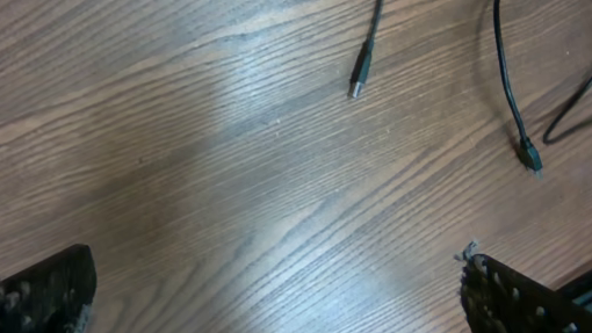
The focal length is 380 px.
Euclidean distance, fingertips → the plug seen at (529, 157)? (in millimeters)

349 millimetres

